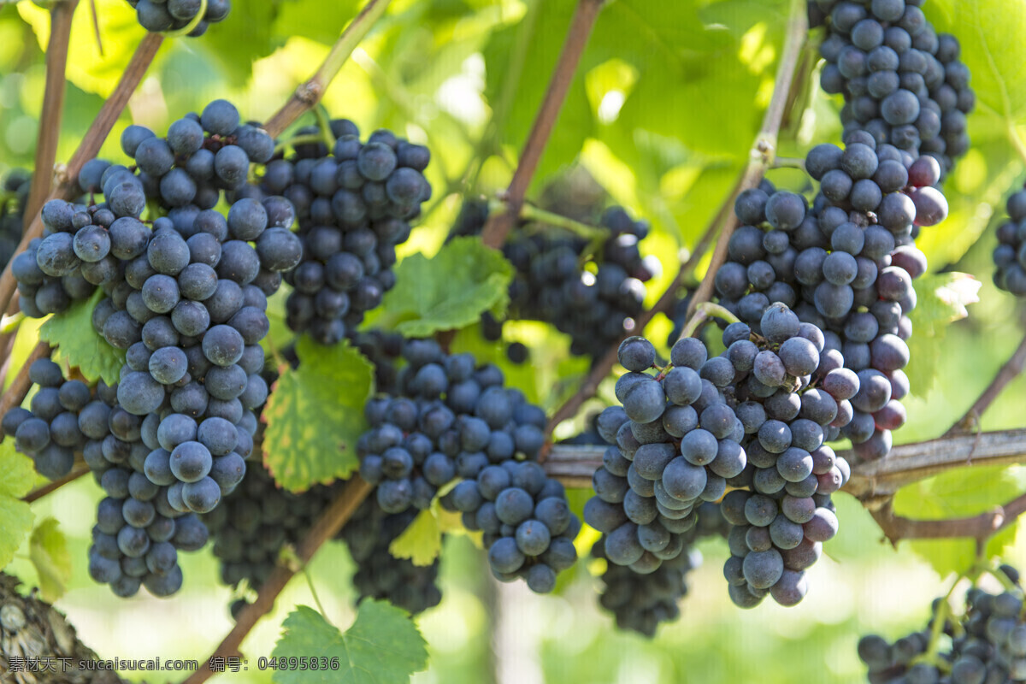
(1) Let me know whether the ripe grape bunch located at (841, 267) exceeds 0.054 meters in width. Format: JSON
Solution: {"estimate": true}
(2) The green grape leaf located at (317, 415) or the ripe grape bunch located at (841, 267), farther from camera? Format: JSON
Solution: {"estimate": "green grape leaf"}
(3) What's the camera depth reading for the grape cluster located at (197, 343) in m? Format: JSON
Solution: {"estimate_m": 0.491}
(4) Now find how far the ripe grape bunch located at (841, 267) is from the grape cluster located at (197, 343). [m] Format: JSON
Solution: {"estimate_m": 0.246}
